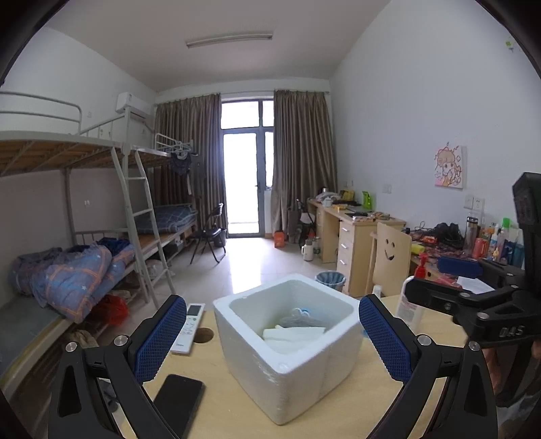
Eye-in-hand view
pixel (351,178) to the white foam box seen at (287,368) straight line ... 3.06 m
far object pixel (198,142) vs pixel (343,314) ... pixel (198,142)
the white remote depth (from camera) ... 0.42 m
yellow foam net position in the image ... not found
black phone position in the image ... (179,402)
